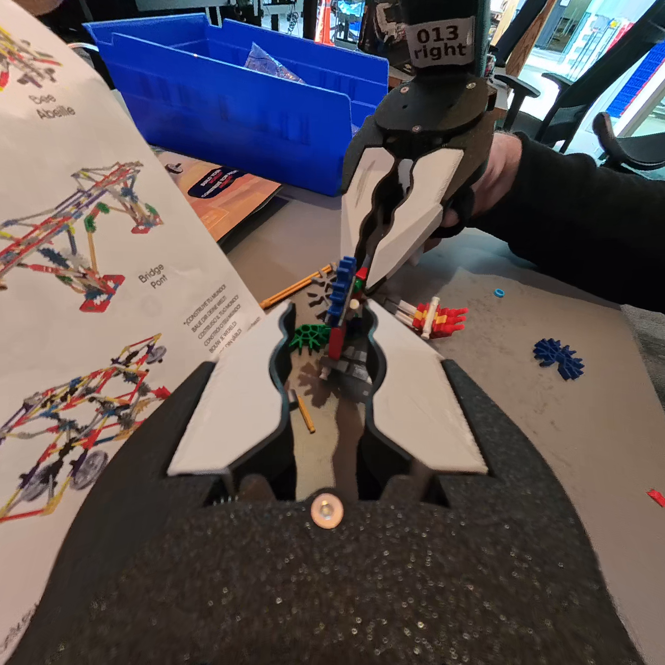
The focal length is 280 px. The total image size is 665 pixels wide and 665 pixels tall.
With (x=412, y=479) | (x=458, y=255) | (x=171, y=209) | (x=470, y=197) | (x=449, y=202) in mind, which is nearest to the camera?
(x=412, y=479)

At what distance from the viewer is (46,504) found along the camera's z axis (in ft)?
0.206

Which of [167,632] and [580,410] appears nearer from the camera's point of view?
[167,632]

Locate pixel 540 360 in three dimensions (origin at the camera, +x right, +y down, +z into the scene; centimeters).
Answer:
(17.5, 2.3, 23.5)

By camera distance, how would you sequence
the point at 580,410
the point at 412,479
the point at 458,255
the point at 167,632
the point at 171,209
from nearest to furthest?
1. the point at 167,632
2. the point at 412,479
3. the point at 171,209
4. the point at 580,410
5. the point at 458,255

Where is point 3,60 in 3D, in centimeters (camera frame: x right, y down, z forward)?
(-8.1, -6.7, 6.8)

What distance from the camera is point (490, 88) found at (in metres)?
0.175

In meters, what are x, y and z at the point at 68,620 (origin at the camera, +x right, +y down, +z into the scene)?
(-0.040, 0.044, 0.042)

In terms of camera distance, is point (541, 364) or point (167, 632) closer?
point (167, 632)

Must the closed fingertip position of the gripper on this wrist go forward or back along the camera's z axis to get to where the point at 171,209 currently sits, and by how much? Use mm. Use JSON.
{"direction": "back", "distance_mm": 59}

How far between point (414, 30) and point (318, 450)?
0.839 feet

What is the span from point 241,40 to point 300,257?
387mm

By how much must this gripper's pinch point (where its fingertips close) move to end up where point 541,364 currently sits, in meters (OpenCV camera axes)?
(0.172, 0.042, 0.078)

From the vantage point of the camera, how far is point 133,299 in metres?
0.082

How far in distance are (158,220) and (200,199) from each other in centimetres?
21.8

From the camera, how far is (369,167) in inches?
7.30

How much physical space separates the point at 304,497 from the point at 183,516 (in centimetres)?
11.3

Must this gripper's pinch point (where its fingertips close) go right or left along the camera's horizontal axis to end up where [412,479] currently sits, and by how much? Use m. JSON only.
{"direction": "right", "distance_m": 0.017}

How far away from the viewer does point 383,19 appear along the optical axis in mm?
1249

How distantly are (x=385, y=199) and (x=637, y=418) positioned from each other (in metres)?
0.253

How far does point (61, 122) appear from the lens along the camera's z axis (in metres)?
0.072

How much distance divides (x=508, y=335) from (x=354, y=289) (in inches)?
6.73

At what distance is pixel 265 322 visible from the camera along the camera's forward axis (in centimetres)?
11.2

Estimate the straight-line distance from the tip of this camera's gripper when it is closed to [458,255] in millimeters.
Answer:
222

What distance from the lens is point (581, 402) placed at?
0.214 m

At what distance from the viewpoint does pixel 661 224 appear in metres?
0.238

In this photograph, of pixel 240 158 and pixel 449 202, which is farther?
pixel 240 158
